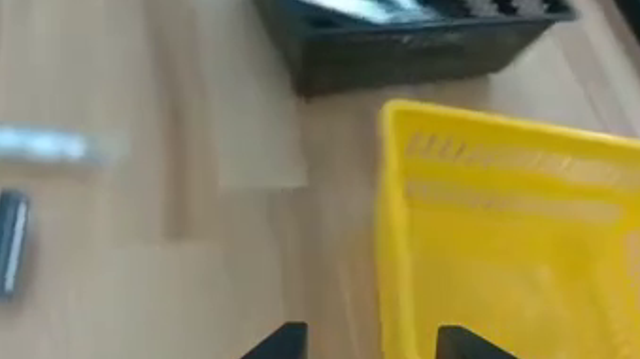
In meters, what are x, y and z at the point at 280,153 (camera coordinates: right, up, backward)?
(-0.018, 0.011, -0.288)

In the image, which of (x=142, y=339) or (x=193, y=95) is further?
(x=193, y=95)

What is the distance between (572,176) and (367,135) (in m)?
0.098

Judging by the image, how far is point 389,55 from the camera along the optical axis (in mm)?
299

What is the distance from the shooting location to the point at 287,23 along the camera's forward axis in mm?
290

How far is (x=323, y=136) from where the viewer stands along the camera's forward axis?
11.84 inches

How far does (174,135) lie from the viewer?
0.917 ft

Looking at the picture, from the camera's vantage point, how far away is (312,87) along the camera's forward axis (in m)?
0.305

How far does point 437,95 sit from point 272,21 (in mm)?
95

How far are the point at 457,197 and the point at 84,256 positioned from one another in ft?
0.534

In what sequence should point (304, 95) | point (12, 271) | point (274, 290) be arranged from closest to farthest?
point (12, 271) → point (274, 290) → point (304, 95)

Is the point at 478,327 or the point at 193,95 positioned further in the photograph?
the point at 193,95

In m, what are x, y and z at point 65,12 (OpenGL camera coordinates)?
(-0.124, 0.080, -0.308)

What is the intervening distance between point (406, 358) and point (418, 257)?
9.2 cm

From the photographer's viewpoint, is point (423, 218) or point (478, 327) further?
point (423, 218)

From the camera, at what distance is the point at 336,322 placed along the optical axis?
0.244 metres

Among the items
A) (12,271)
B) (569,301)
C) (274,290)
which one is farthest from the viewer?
(569,301)

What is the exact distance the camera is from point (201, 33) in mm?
322

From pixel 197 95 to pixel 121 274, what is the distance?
0.328ft

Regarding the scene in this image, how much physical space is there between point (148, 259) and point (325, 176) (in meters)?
0.090

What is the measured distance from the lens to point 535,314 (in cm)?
26.8

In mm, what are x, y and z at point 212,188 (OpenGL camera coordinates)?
(-47, -4, -268)

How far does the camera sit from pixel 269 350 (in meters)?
0.088
